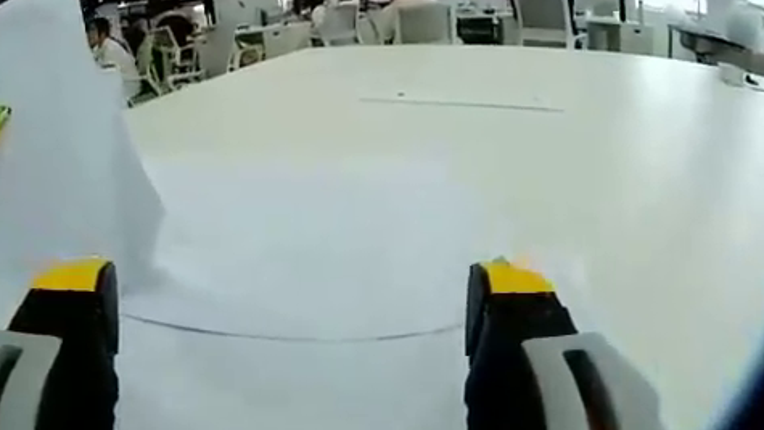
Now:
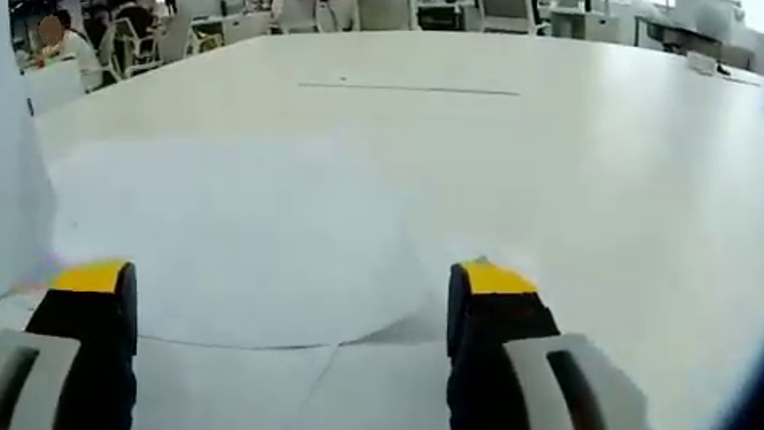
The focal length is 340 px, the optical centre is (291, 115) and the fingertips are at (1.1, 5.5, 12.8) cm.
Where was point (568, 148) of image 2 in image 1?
[608, 161]
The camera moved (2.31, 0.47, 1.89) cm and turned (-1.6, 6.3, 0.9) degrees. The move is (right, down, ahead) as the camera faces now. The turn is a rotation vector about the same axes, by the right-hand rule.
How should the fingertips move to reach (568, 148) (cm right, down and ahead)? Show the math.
Match in image 1: (608, 161)
Lens distortion: too large to triangulate
Depth by eye ≈ 21.0 cm
Right of the camera ≈ 22.8 cm
Down from the camera ≈ 2.8 cm
From the fingertips = (right, down, depth) - fingertips = (22.8, 2.8, 21.0) - (1.1, 5.5, 12.8) = (21.7, -2.7, 8.2) cm
If I closed now, would that point be between the fingertips? no
